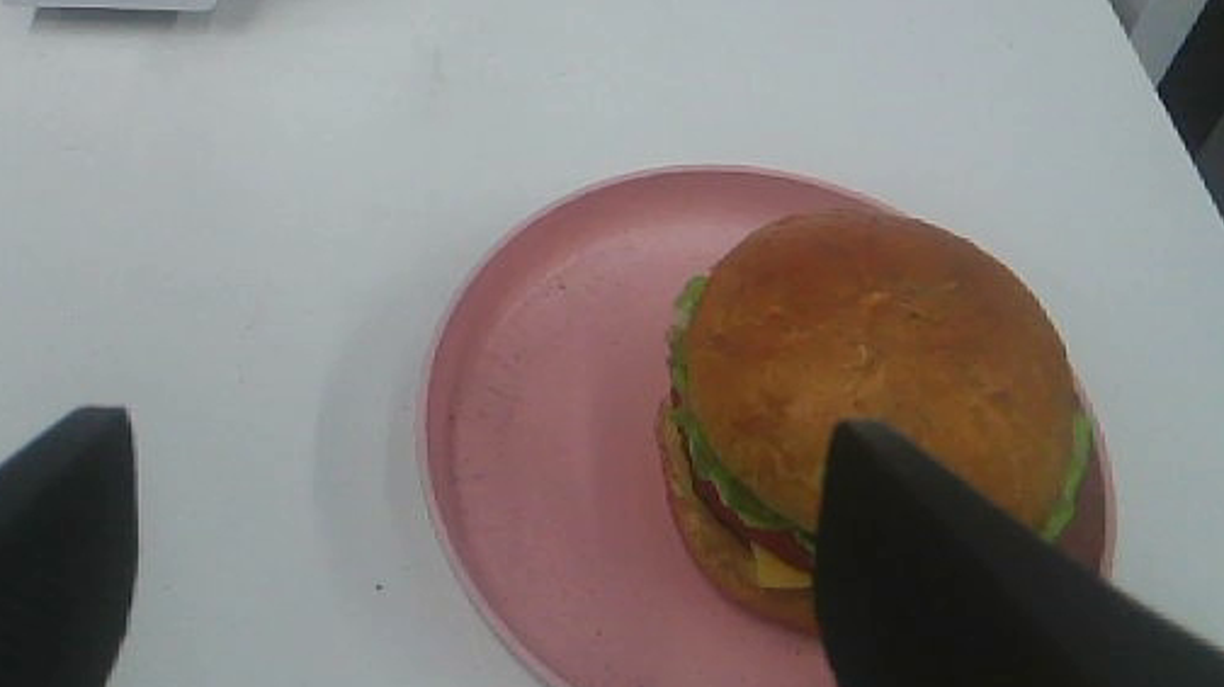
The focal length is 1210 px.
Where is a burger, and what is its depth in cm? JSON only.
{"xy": [873, 384], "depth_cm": 28.2}
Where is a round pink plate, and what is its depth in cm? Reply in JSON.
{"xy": [562, 447], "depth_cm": 38.9}
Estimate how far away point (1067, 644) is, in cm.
8.0
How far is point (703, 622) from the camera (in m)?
0.35
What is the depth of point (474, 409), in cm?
39.6
